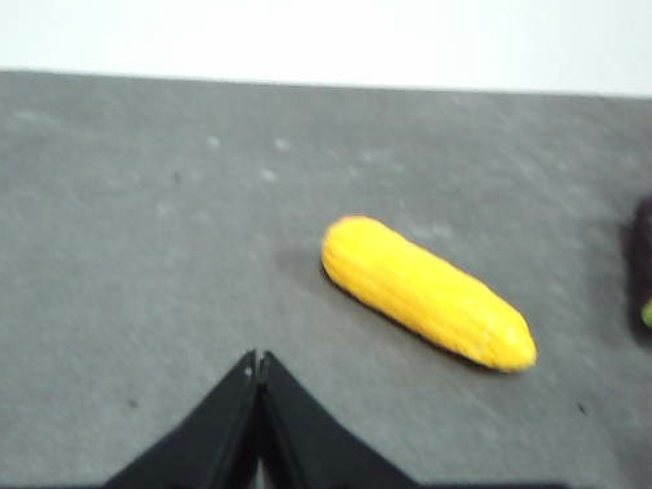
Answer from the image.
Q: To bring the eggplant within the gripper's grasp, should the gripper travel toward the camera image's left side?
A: No
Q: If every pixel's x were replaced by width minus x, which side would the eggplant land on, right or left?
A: Left
